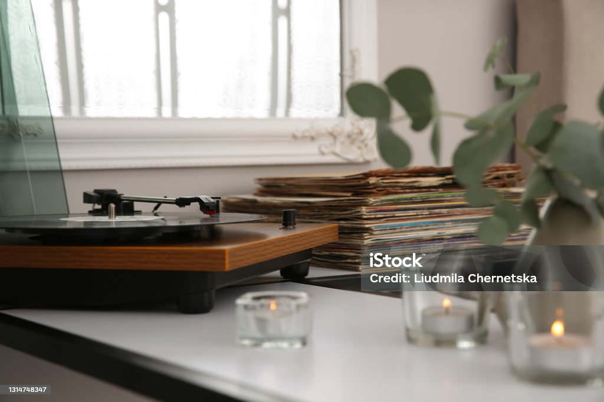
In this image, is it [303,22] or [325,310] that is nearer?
[325,310]

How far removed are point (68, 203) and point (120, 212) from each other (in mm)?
311

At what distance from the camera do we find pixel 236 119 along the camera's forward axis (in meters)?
1.41

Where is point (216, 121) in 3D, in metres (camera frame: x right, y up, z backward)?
(-0.17, 0.16, -1.38)

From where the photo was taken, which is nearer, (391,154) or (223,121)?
(391,154)

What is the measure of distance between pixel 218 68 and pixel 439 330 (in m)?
0.96

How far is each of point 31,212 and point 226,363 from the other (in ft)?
1.95

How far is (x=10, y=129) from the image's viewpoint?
1.06 m

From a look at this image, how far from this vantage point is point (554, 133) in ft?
2.04

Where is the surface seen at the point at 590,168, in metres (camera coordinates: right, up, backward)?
(0.21, 0.02, -0.51)

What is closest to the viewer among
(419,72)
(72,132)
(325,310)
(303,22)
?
(419,72)

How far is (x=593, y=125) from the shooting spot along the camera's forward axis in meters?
0.53

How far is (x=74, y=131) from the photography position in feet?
4.01

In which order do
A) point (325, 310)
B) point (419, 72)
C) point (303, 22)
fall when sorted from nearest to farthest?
point (419, 72) < point (325, 310) < point (303, 22)

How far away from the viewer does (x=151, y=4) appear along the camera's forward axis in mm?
1359

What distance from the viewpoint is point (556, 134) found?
604mm

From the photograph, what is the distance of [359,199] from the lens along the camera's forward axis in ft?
3.63

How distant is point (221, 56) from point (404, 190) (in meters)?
0.53

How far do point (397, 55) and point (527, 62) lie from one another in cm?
37

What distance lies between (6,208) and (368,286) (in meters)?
0.54

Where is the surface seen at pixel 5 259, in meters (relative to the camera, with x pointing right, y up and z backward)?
(-0.34, -0.07, -0.80)

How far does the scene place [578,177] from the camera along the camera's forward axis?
1.70ft

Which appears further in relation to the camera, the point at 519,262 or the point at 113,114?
the point at 113,114
